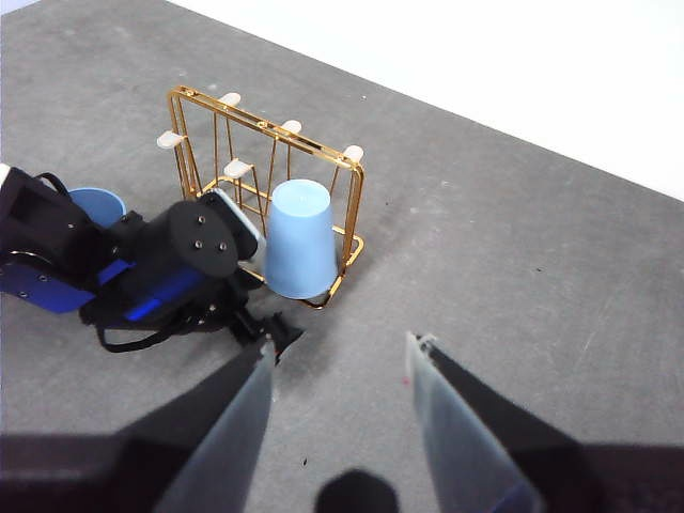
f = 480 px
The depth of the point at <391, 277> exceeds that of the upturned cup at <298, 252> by 13 centimeters.
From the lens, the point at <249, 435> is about 10 centimeters away.
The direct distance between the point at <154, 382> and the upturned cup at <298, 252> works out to 19 centimeters.
